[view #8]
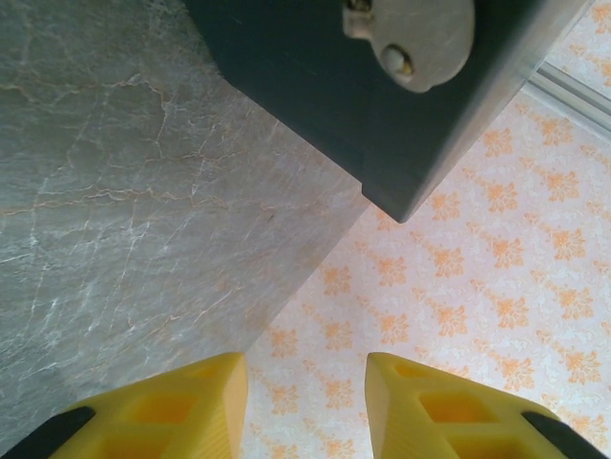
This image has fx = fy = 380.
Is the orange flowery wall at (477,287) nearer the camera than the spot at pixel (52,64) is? no
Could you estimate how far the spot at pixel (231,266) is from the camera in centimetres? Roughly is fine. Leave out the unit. 26
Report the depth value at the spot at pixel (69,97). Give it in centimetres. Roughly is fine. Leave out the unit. 9
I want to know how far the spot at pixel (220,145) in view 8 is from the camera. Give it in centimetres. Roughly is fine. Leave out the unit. 15
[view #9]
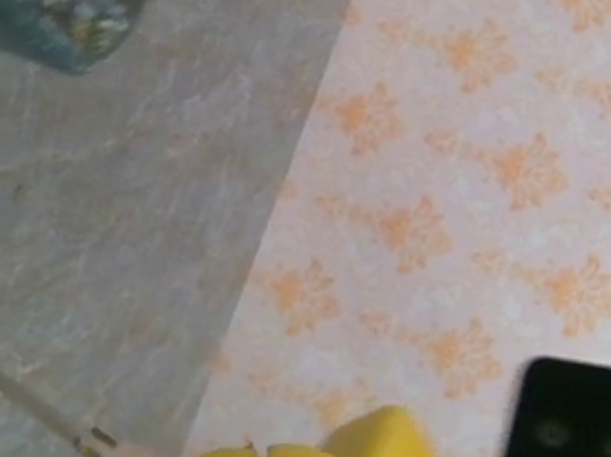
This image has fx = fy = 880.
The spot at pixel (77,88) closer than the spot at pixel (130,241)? yes
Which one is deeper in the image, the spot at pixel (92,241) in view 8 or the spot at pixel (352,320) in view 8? spot at pixel (352,320) in view 8
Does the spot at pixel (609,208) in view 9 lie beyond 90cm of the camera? no
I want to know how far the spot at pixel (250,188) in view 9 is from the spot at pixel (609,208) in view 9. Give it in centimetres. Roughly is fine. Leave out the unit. 27
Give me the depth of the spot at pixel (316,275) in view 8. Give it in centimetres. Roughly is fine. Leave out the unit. 65
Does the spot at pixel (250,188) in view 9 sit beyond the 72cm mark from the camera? no
